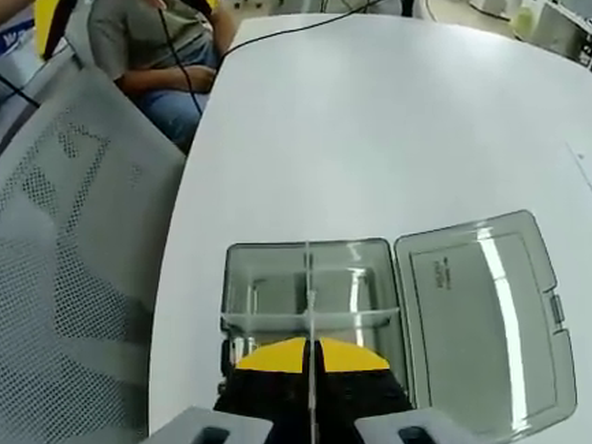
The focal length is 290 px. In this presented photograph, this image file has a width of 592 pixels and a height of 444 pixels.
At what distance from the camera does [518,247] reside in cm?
16.5

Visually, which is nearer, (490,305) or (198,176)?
(490,305)

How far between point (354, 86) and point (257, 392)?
0.399m

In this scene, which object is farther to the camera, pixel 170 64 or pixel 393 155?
pixel 170 64

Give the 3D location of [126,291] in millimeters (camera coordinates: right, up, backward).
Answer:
(-164, -69, -238)

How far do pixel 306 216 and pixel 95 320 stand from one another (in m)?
0.224

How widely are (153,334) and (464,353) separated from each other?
0.784 feet

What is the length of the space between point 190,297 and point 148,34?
2.792ft

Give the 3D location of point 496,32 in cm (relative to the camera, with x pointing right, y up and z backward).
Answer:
(247.9, 232.2, -231.0)

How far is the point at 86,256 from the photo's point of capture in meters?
0.213

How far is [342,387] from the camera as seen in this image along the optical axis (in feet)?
0.252

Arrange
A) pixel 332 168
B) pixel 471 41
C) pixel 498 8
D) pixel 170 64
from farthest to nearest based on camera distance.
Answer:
pixel 498 8
pixel 170 64
pixel 471 41
pixel 332 168

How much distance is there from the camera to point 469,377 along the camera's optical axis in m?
0.138

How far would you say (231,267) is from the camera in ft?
0.652

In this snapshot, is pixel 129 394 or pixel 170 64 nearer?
pixel 129 394

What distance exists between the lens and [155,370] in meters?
0.197

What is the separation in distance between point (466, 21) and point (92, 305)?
13.305 feet

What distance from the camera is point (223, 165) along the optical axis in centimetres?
30.7

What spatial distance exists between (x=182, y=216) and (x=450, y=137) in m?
0.327

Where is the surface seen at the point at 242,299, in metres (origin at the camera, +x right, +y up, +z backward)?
(-0.042, -0.062, -0.220)

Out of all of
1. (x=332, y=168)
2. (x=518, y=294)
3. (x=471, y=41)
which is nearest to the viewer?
(x=518, y=294)

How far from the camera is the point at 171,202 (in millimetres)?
303

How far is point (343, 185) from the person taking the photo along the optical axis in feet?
0.929
